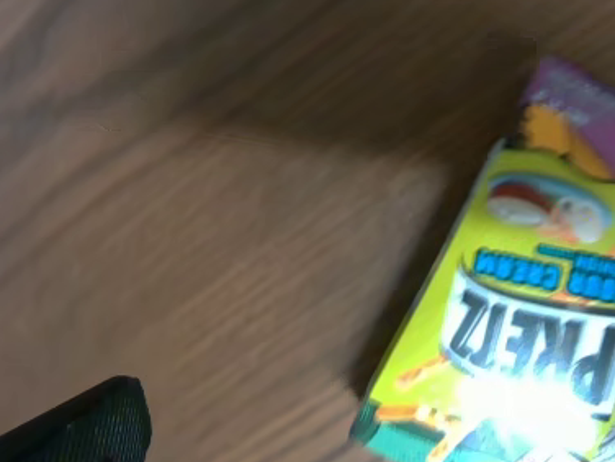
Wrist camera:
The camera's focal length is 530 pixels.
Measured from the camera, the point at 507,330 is seventeen centimetres away.
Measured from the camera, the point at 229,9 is twenty-two centimetres away.
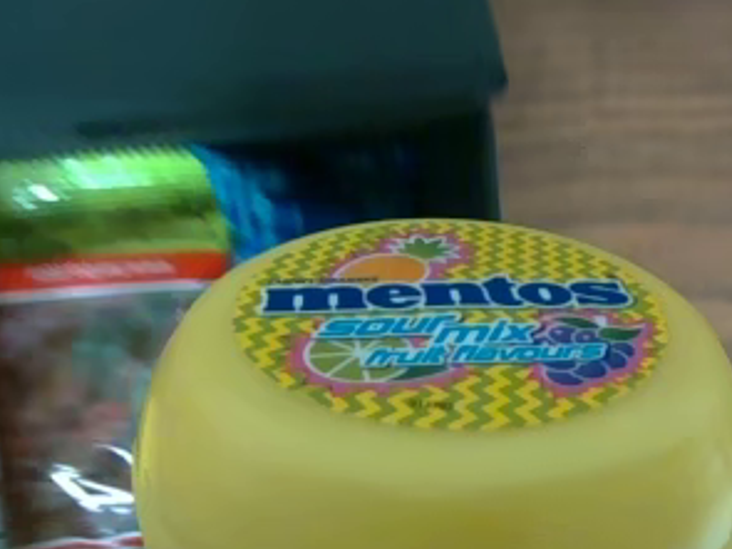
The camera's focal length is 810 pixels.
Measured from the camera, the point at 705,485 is six centimetres away.
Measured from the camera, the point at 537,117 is twenty-four centimetres away.
